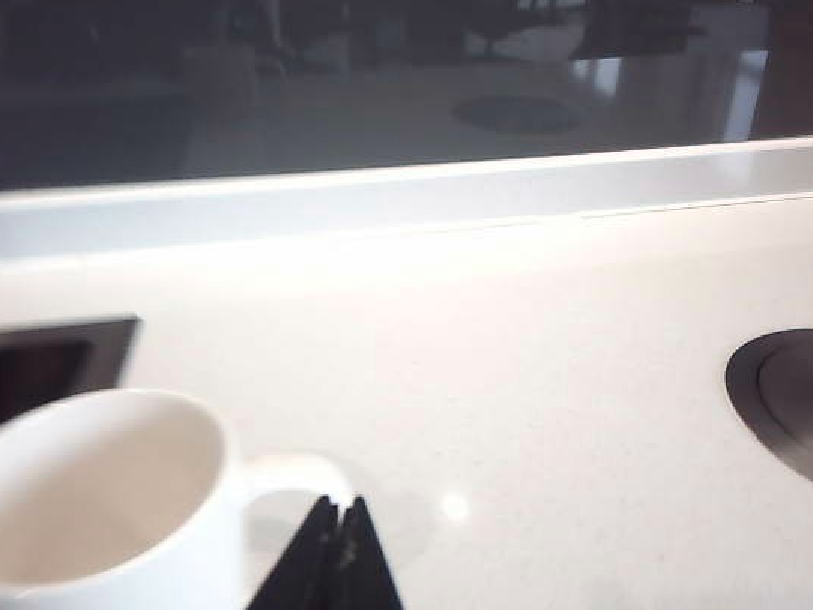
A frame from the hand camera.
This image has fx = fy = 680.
Seen from the wrist camera, the mug at (57, 495) is offset from the fingertips by 112 millimetres left.
Counting only the direction the gripper points, the mug at (57, 495) is ahead of the jaw tips by 93 millimetres.
